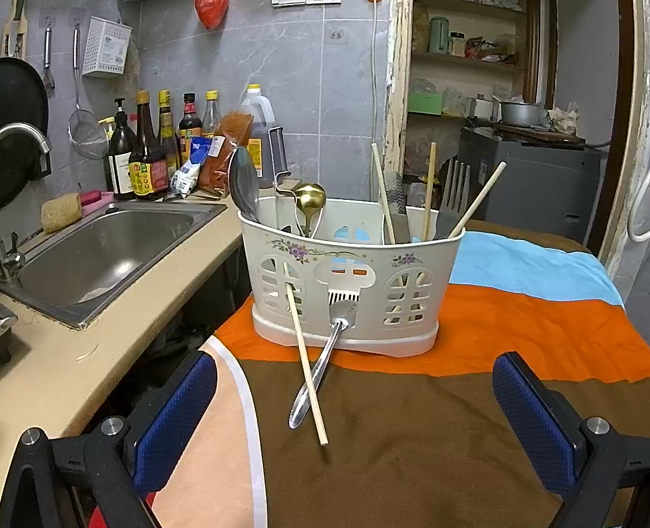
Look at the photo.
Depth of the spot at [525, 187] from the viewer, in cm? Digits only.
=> 105.4
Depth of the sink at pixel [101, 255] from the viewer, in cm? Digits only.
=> 66.8
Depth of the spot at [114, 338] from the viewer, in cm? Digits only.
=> 31.4
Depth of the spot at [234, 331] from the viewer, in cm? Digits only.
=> 34.4
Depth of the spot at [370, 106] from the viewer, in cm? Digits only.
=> 73.8
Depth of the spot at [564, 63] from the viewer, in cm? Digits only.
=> 118.0
